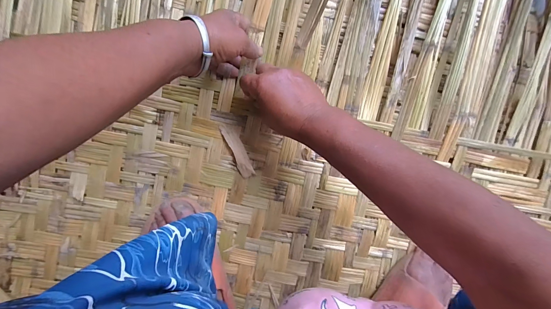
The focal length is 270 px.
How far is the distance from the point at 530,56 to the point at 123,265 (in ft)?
1.823

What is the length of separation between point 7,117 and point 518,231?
1.050 ft

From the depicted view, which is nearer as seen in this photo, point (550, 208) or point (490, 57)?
point (490, 57)

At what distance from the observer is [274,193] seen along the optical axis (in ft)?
1.360

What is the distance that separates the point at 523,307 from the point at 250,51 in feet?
1.077

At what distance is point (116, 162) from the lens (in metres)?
0.389

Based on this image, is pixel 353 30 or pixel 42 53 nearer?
pixel 42 53

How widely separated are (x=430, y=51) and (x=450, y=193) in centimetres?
25.2

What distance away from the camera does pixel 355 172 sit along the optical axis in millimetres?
259

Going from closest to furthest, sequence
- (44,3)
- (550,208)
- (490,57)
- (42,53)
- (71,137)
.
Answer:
(42,53), (71,137), (44,3), (490,57), (550,208)

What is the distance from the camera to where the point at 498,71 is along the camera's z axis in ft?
1.260

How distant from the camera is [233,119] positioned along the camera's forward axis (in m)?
0.396

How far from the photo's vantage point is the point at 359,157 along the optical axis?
0.829ft

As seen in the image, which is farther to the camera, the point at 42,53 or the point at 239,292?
the point at 239,292

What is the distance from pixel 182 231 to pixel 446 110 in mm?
391

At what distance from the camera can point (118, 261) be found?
5.43 inches

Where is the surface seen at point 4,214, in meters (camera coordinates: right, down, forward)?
(-0.384, 0.085, 0.377)

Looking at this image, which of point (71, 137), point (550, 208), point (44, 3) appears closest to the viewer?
point (71, 137)

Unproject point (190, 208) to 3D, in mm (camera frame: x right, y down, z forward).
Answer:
(-126, 80, 394)

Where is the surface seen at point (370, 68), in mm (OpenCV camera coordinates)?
(141, -129, 398)

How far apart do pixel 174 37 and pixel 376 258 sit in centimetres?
42.5

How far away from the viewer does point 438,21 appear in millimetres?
370

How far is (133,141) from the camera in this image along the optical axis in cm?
38.5
